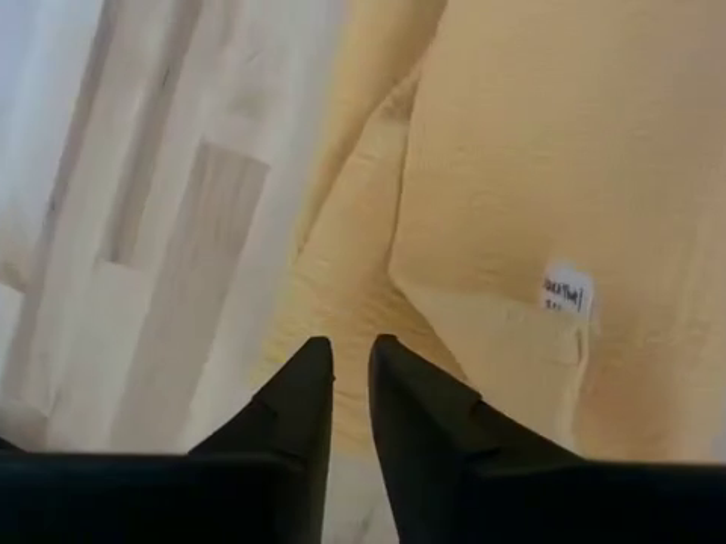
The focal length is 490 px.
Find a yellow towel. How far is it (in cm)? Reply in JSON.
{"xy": [563, 144], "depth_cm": 22.3}
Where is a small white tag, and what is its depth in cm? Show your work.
Pixel: (566, 286)
Edge pixels: (543, 282), (593, 294)
Apparent span = √((593 − 543)² + (294 − 282)²) = 51 px
Actual span ≈ 2.3 cm
Depth = focal length × actual span ÷ apparent span = 490 × 2.3 ÷ 51 = 22.1 cm
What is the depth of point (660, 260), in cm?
21.4
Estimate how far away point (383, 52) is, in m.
0.230
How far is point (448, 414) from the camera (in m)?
0.068
